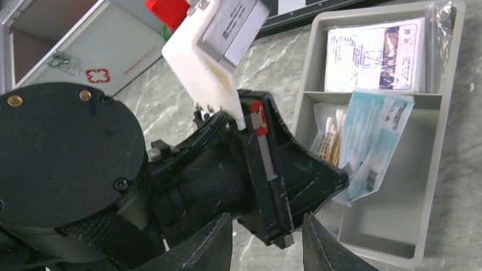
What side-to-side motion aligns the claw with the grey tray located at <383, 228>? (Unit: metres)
Maybe 0.105 m right.
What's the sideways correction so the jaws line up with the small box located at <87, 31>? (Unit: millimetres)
Approximately 251 mm left.
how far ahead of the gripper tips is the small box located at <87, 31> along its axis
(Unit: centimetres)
About 35.0 cm, forward only.
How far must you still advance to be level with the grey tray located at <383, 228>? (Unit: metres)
Approximately 0.086 m.
